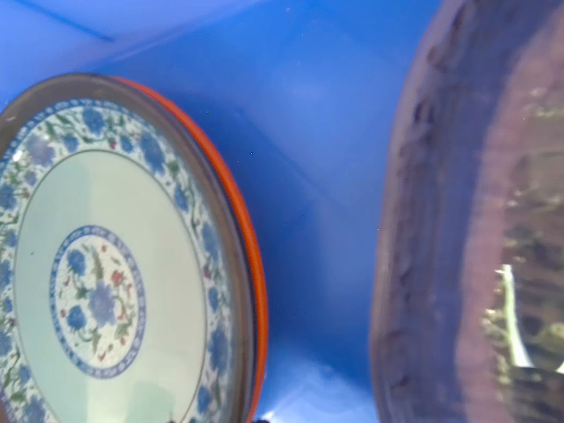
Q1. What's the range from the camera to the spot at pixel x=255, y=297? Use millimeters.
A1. 91 mm

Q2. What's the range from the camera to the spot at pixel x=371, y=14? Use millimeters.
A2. 106 mm

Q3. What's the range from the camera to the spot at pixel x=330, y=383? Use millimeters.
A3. 113 mm

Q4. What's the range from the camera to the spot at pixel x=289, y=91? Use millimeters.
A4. 115 mm

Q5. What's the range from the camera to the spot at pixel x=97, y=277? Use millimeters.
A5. 125 mm

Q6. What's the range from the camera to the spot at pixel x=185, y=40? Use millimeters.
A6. 128 mm

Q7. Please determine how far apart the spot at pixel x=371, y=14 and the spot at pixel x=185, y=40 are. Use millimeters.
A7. 61 mm

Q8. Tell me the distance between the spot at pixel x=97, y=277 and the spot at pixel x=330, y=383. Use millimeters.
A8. 88 mm

